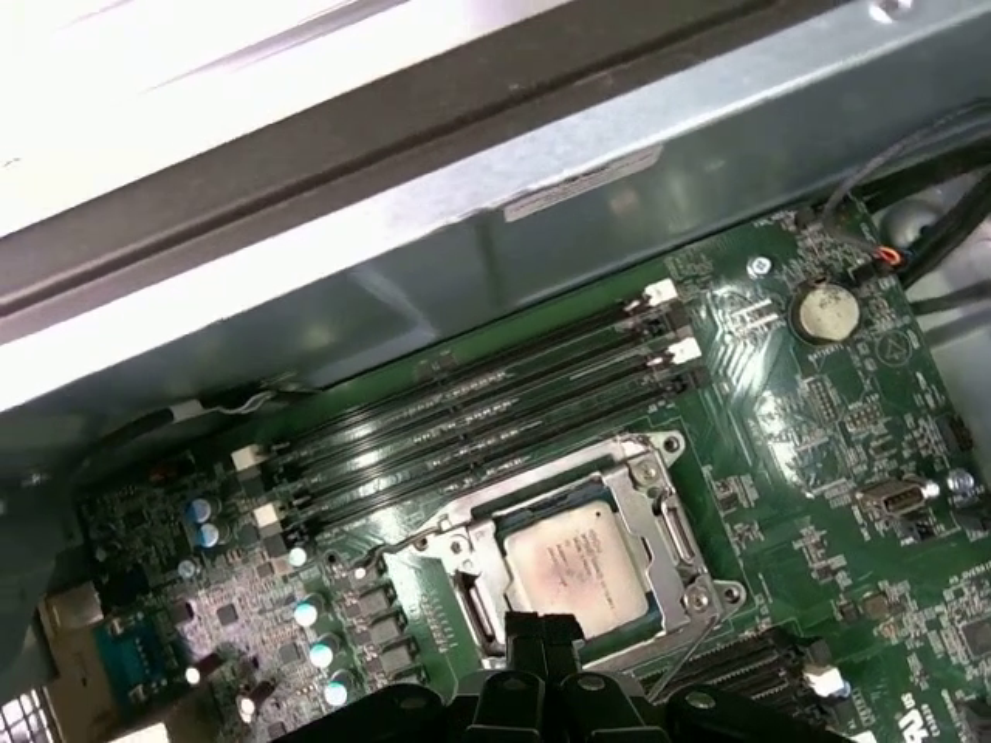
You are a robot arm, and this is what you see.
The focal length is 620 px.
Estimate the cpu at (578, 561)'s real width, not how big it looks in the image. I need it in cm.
Roughly 4.1 centimetres.
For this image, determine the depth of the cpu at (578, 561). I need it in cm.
Somewhere near 20.6 centimetres.
